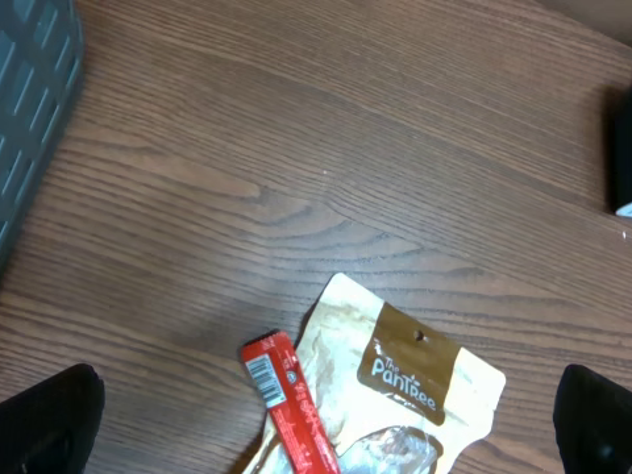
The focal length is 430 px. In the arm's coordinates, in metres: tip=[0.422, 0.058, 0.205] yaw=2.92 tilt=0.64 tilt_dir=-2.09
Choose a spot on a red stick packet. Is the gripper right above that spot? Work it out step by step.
Red stick packet: pixel (269, 354)
Spot straight below the gripper: (254, 331)
Offset right in the picture ~ 0.008 m
Offset up in the picture ~ -0.015 m
Picture right, in the arm's axes = (cos(yaw), sin(yaw)) = (cos(2.92), sin(2.92)) = (-0.976, 0.220)
Picture up, in the arm's axes = (-sin(yaw), cos(yaw)) = (-0.220, -0.976)
Move = offset right * picture right + offset up * picture up = 0.008 * (-0.976, 0.220) + (-0.015) * (-0.220, -0.976) = (-0.005, 0.016) m
Target = tip + move = (0.422, 0.058) + (-0.005, 0.016) = (0.417, 0.074) m
Length of the move = sqrt((-0.005)**2 + 0.016**2) = 0.017 m
Lined up (within 0.02 m)? 0.017 < 0.02, so yes
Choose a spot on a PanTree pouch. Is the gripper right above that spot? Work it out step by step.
PanTree pouch: pixel (406, 393)
Spot straight below the gripper: (254, 331)
Offset right in the picture ~ 0.100 m
Offset up in the picture ~ -0.039 m
Picture right, in the arm's axes = (cos(yaw), sin(yaw)) = (cos(2.92), sin(2.92)) = (-0.976, 0.220)
Picture up, in the arm's axes = (-sin(yaw), cos(yaw)) = (-0.220, -0.976)
Move = offset right * picture right + offset up * picture up = 0.100 * (-0.976, 0.220) + (-0.039) * (-0.220, -0.976) = (-0.089, 0.060) m
Target = tip + move = (0.422, 0.058) + (-0.089, 0.060) = (0.333, 0.118) m
Length of the move = sqrt((-0.089)**2 + 0.060**2) = 0.107 m
Lined up (within 0.02 m)? 0.107 >= 0.02, so no
